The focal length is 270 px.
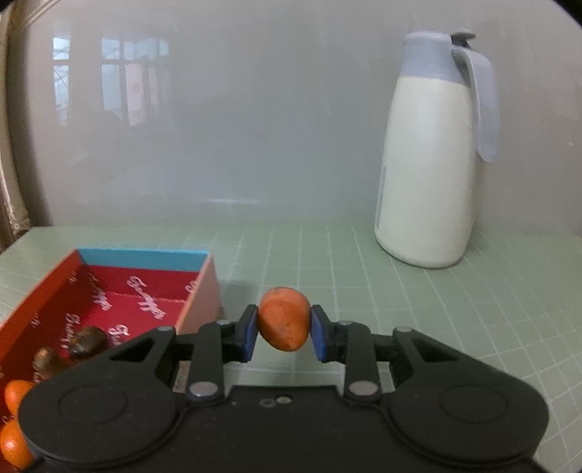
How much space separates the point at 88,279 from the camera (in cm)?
24.1

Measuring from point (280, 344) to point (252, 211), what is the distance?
0.321 m

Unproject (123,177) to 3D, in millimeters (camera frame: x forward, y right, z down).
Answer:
(410, -286, -126)

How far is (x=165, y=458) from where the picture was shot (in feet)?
0.112

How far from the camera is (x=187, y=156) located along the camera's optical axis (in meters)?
0.385

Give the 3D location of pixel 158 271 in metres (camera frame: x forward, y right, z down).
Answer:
(0.235, -0.117, 0.022)

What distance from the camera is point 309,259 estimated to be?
31.1 cm

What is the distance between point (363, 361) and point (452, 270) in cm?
27.5

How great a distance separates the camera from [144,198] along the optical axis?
426 mm

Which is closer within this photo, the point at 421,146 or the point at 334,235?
the point at 421,146

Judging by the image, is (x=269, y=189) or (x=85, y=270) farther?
(x=269, y=189)

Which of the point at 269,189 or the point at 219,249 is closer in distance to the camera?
the point at 219,249

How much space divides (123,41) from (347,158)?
16.65 inches

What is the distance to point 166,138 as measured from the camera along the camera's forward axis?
0.373 metres

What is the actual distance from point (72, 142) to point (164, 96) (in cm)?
24.0

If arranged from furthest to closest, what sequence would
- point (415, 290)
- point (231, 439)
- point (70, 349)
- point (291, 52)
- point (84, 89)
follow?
point (84, 89) > point (291, 52) > point (415, 290) > point (70, 349) > point (231, 439)

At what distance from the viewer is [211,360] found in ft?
0.227

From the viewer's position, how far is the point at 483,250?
31.3cm

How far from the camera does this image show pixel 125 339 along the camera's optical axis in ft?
0.656

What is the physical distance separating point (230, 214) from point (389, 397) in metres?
0.398

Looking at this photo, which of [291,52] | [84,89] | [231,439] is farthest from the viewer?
[84,89]

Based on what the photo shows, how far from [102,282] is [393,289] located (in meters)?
0.310

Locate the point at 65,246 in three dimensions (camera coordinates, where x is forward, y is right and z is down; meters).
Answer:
(0.349, -0.370, -0.003)
